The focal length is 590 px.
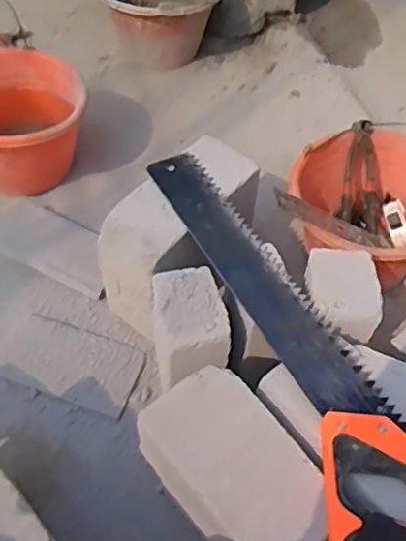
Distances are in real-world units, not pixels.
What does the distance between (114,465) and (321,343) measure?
31.4 cm

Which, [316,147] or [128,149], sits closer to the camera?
[316,147]

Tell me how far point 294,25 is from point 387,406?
1.013m

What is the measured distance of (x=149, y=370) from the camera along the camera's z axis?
0.821 meters

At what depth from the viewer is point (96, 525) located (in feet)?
2.330

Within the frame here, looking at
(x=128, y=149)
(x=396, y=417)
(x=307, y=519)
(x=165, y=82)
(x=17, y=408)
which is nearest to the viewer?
(x=307, y=519)

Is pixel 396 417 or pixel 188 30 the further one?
pixel 188 30

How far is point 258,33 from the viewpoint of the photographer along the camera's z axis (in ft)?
4.255

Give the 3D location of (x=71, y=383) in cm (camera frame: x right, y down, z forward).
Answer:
(-17.9, 15.4, 80.2)

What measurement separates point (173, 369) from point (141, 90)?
2.315ft

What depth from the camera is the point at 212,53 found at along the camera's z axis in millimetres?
1295

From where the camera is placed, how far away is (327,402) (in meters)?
0.586

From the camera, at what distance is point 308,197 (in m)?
0.914

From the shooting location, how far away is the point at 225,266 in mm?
683

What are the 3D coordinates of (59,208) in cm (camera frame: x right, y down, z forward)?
(-24.2, -10.5, 99.3)

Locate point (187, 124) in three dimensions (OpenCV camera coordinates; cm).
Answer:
(-3.0, -27.9, 112.0)

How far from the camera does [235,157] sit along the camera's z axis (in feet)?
2.579

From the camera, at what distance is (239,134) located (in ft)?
3.663

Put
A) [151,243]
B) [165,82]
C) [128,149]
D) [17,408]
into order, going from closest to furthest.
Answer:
[151,243] < [17,408] < [128,149] < [165,82]

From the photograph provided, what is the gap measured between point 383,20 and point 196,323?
3.490ft

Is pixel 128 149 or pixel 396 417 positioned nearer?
pixel 396 417

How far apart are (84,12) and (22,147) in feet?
1.872

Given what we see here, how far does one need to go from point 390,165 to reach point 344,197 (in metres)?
0.106
